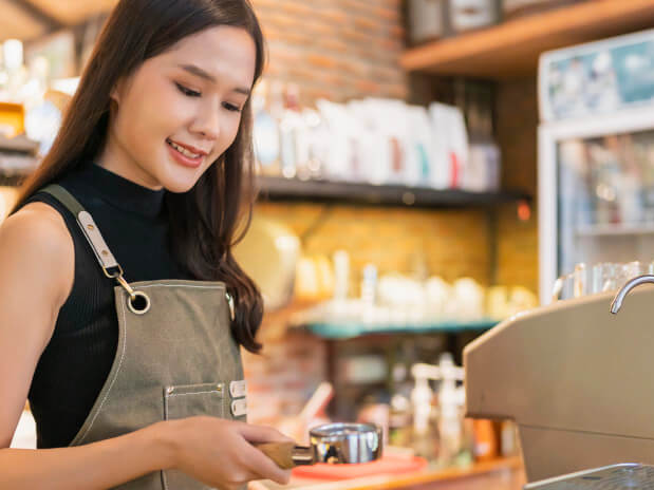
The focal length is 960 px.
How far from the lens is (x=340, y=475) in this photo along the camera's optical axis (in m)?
3.34

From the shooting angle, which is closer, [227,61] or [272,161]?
[227,61]

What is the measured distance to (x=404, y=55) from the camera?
4.65 metres

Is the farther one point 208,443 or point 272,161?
point 272,161

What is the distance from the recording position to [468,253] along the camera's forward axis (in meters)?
4.91

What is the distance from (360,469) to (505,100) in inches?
90.7

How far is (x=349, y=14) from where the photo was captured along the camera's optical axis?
4512 mm

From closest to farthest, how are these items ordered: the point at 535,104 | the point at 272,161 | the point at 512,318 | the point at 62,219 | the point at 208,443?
1. the point at 208,443
2. the point at 62,219
3. the point at 512,318
4. the point at 272,161
5. the point at 535,104

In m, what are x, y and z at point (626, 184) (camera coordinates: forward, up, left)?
(3.89, 0.24, -1.18)

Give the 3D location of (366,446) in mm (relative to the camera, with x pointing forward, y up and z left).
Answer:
(1177, -248, -48)

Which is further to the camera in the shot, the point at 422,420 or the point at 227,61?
the point at 422,420

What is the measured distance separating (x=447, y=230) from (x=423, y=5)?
1.09 metres

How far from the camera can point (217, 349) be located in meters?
1.52

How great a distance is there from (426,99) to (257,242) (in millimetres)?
1479

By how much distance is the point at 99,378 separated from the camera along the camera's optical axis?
1.36 m

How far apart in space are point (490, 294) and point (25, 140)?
2492mm

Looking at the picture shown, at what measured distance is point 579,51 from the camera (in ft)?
12.7

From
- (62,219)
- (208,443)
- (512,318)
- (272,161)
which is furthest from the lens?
(272,161)

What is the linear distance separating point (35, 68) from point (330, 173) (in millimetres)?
1258

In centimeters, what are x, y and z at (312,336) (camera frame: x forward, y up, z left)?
(424, -41, 7)

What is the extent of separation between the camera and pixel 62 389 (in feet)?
4.42

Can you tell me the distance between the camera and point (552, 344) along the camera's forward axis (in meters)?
1.77

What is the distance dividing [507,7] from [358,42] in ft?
2.30
